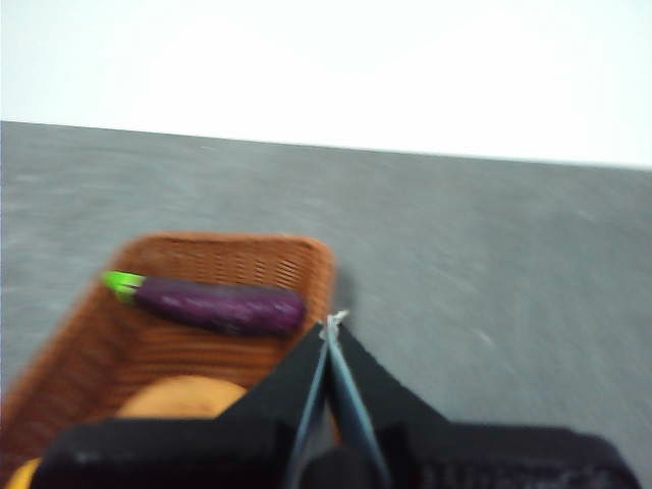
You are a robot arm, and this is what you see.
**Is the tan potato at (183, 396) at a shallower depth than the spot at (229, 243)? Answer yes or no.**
Yes.

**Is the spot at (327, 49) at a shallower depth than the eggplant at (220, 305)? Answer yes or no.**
No.

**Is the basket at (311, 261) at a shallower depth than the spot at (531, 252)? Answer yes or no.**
Yes.

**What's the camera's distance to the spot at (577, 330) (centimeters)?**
Around 42.0 centimeters.

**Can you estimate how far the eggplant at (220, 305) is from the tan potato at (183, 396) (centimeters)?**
About 8.0 centimeters.

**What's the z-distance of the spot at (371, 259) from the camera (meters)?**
Around 0.505 meters.

